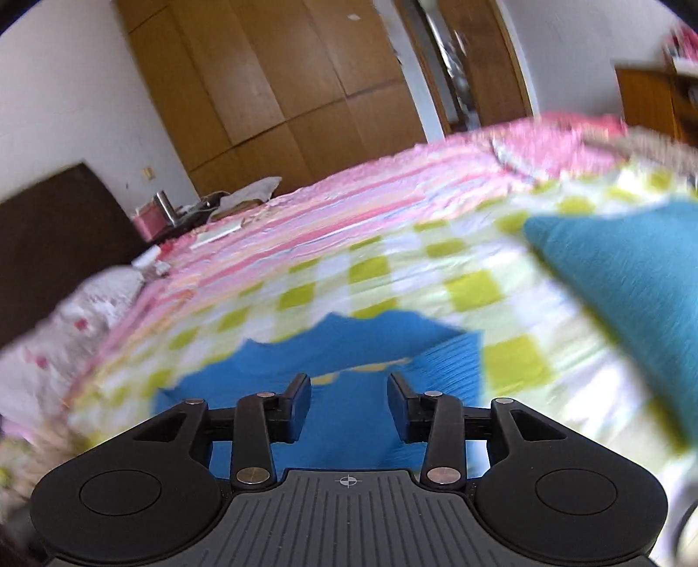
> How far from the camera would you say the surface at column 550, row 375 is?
0.22m
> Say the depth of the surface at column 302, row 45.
1.63m
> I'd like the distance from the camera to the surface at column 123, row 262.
1.20m
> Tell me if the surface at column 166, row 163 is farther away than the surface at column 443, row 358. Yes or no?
yes
